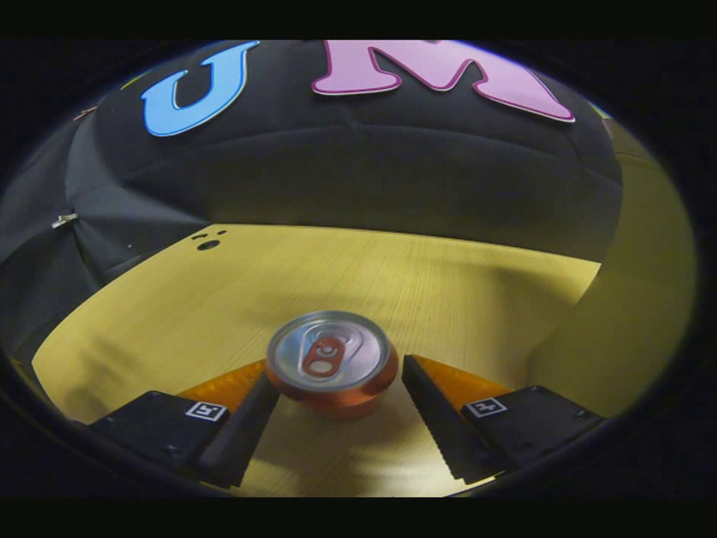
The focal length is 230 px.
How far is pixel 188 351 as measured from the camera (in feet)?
0.59

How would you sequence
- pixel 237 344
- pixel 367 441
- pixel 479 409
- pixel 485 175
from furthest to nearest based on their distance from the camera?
pixel 485 175 > pixel 237 344 > pixel 367 441 > pixel 479 409

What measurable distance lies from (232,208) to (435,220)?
45.7 cm

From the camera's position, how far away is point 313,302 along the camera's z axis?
26.8 cm

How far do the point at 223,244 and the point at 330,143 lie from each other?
0.31 metres

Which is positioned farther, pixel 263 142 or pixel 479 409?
pixel 263 142

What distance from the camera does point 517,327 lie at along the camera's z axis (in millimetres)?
224

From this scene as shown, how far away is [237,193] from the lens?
0.43 metres

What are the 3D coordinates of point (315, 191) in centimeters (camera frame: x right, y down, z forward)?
(-7.8, -16.8, 40.1)

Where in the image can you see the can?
(332,363)

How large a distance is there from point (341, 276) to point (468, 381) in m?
0.24

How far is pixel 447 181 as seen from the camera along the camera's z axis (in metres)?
0.33

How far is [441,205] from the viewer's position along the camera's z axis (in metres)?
0.37

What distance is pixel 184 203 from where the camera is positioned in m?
0.41

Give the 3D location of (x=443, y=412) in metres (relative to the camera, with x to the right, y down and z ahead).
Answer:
(0.040, 0.070, 0.074)

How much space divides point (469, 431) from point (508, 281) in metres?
0.34

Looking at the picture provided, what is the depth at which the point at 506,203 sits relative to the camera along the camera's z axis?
0.32m

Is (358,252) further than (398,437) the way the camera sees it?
Yes
